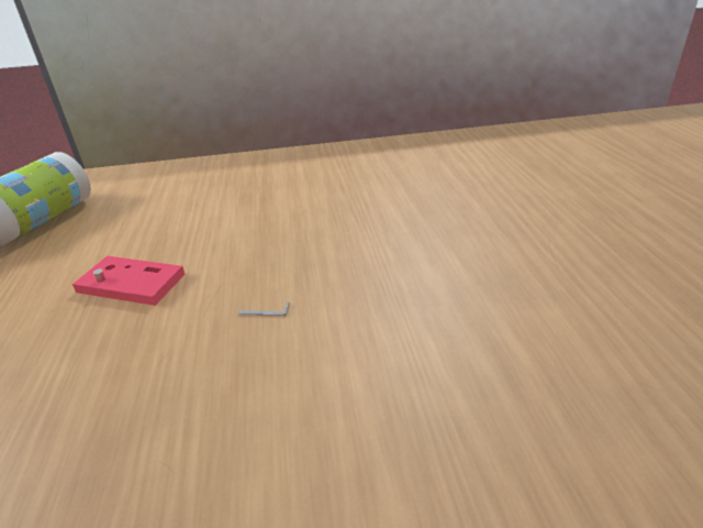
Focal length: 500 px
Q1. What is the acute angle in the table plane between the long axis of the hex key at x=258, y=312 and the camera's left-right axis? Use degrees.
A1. 5 deg.

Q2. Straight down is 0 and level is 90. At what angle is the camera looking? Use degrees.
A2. 56 deg.

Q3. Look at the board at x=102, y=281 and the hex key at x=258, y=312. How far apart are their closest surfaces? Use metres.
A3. 0.07 metres.

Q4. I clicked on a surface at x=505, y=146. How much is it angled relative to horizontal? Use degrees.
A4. 0 deg.

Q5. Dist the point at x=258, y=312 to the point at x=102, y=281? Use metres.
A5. 0.15 metres.

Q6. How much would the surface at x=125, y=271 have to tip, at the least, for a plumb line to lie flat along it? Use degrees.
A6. 88 deg.

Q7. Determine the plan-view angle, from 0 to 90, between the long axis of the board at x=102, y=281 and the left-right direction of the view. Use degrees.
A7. 16 deg.

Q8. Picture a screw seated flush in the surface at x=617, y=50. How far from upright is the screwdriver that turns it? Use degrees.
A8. 90 deg.

